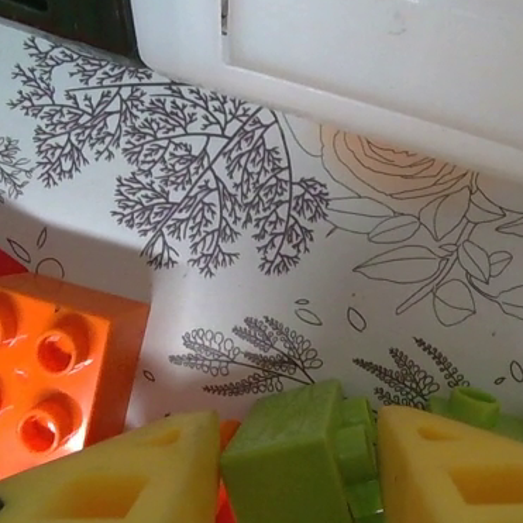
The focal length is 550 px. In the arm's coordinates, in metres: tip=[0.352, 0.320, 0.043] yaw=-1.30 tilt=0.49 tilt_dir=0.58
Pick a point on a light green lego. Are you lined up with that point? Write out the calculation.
Light green lego: pixel (298, 463)
Spot straight below the gripper: (298, 433)
Gap right in the picture ≈ 0.000 m
Gap up in the picture ≈ -0.002 m
Picture right, in the arm's axes = (cos(yaw), sin(yaw)) = (cos(-1.30), sin(-1.30)) = (0.267, -0.964)
Picture up, in the arm's axes = (-sin(yaw), cos(yaw)) = (0.964, 0.267)
Move = gap right · picture right + gap up · picture up = 0.000 · (0.267, -0.964) + (-0.002) · (0.964, 0.267) = (-0.002, -0.001) m
Goal = tip + move = (0.352, 0.320) + (-0.002, -0.001) = (0.350, 0.319) m
Length of the move = √((-0.002)² + (-0.001)²) = 0.002 m
Lined up (within 0.02 m)? 0.002 < 0.02, so yes
